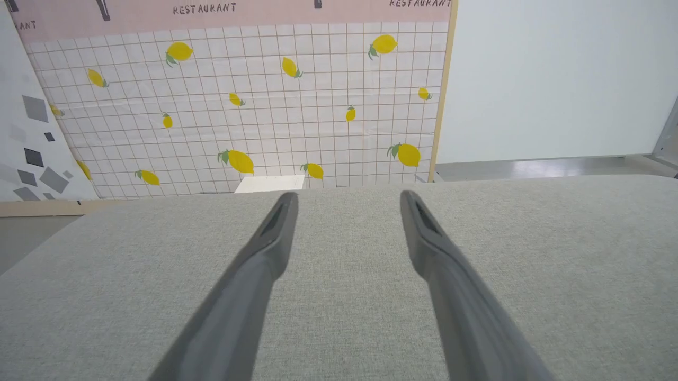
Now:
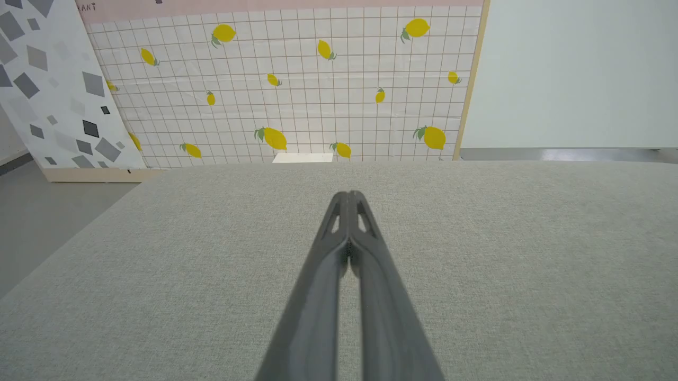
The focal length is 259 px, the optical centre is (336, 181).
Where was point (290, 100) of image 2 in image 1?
[255, 121]
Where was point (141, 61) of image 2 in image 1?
[88, 82]
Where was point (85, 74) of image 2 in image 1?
[25, 98]
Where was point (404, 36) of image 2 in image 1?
[372, 52]
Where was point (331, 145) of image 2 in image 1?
[302, 166]
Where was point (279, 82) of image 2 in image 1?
[243, 102]
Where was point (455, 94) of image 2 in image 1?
[427, 111]
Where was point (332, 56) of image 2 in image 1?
[298, 74]
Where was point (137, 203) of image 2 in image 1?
[51, 255]
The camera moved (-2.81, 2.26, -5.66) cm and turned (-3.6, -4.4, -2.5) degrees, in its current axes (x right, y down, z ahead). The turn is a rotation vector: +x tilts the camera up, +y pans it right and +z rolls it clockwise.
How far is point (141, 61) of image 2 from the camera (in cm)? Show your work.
Match in image 1: (88, 82)
Lens distortion: too large to triangulate
Depth by eye ≈ 85.6 cm
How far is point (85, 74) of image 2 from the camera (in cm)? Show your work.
Match in image 1: (25, 98)
Lens distortion: too large to triangulate
Depth by eye ≈ 88.5 cm
